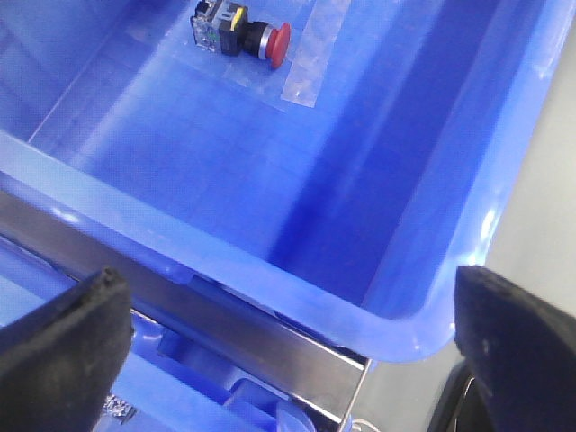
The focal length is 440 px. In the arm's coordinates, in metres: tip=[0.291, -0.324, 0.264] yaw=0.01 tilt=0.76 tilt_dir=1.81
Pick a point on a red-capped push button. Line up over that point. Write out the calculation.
Red-capped push button: pixel (276, 49)
Where the gripper would land: (313, 340)
Error right in the picture ≈ -0.047 m
Error up in the picture ≈ 0.245 m
Picture right, in the arm's axes = (cos(yaw), sin(yaw)) = (cos(0.01), sin(0.01)) = (1.000, 0.010)
Picture up, in the arm's axes = (-sin(yaw), cos(yaw)) = (-0.010, 1.000)
Move = error right · picture right + error up · picture up = -0.047 · (1.000, 0.010) + 0.245 · (-0.010, 1.000) = (-0.049, 0.245) m
Target = tip + move = (0.291, -0.324) + (-0.049, 0.245) = (0.242, -0.079) m
Length of the move = √((-0.049)² + 0.245²) = 0.250 m
Already lined up (within 0.02 m)? 0.250 ≥ 0.02, so no
